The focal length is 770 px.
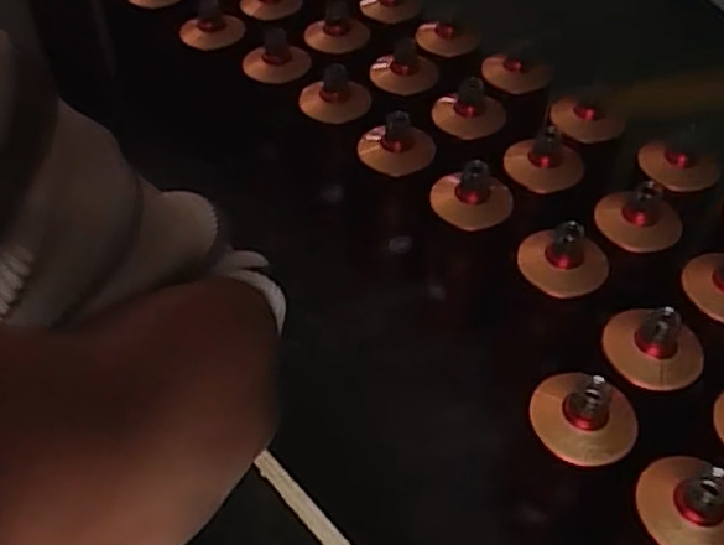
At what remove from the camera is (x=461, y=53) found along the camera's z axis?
926 mm

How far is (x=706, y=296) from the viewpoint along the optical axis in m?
0.678

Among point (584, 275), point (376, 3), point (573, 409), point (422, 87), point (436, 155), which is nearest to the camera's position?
point (573, 409)

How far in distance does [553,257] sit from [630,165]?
18.1 centimetres

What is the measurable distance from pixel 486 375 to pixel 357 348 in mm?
149

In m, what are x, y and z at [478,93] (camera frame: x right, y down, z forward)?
(0.129, -0.199, 0.862)

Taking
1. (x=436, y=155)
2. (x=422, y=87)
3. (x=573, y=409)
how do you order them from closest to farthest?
(x=573, y=409), (x=436, y=155), (x=422, y=87)

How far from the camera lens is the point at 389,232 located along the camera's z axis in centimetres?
84.6

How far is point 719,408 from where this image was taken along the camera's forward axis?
0.596m

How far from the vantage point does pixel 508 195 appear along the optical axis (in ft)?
2.526

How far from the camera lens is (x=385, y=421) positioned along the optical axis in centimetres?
82.0

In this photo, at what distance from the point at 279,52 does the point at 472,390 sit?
1.516 ft

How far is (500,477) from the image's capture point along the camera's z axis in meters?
0.659

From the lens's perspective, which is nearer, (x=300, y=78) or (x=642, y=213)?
(x=642, y=213)

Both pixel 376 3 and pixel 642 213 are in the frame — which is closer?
pixel 642 213

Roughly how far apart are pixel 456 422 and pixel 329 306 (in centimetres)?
19.9

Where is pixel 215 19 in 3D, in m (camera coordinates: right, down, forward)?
(-0.185, -0.320, 0.977)

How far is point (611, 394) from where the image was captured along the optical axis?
0.578 meters

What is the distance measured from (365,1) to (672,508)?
731 mm

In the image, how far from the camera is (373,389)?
2.742 ft

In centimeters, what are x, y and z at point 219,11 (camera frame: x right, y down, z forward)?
(-18.0, -32.9, 97.5)

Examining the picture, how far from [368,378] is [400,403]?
45mm

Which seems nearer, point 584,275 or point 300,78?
point 584,275
